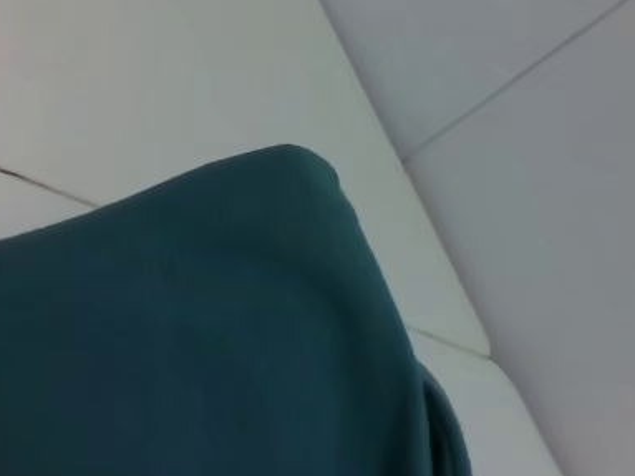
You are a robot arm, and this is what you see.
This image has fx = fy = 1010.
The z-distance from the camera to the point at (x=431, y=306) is 0.688m.
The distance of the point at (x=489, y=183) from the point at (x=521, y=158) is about 0.031m.
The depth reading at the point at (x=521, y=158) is 0.795m.
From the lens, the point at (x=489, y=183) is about 0.804m away.
